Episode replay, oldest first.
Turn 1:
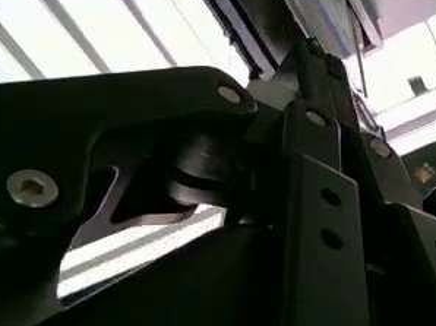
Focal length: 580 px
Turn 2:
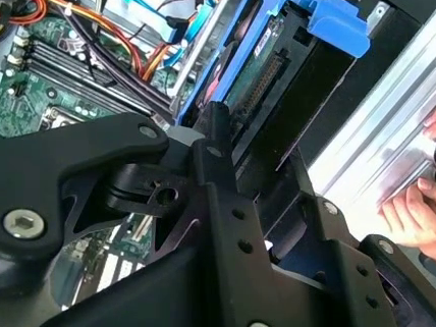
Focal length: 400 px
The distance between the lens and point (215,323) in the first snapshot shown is 7.3 cm.
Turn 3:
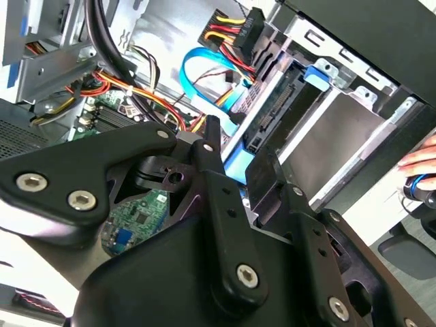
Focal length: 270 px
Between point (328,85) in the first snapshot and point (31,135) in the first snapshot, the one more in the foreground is point (31,135) in the first snapshot.
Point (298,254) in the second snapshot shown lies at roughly 11.9 cm from the camera.
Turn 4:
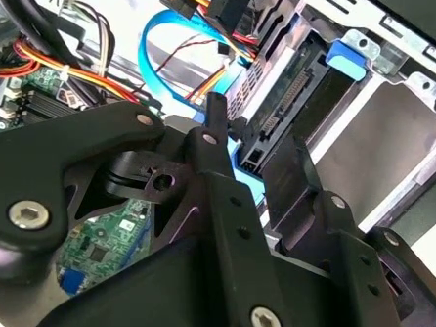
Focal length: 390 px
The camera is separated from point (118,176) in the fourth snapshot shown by 10.8 cm.
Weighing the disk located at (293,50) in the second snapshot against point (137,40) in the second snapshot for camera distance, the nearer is the disk located at (293,50) in the second snapshot.
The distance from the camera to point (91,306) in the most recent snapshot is 6.2 cm.
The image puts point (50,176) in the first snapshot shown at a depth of 8.0 cm.
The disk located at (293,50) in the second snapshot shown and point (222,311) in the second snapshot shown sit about 9.0 cm from each other.
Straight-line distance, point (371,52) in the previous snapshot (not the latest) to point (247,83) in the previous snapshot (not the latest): 11.1 cm.
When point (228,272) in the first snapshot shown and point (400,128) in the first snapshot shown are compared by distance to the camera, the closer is point (228,272) in the first snapshot shown.
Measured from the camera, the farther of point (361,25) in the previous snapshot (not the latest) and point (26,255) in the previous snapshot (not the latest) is point (361,25) in the previous snapshot (not the latest).
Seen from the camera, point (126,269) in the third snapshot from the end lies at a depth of 50.5 cm.
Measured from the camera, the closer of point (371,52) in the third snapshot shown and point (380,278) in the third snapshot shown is point (380,278) in the third snapshot shown.
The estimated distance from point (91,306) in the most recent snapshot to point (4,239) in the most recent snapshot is 1.7 cm.
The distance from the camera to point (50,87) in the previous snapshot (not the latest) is 21.3 cm.
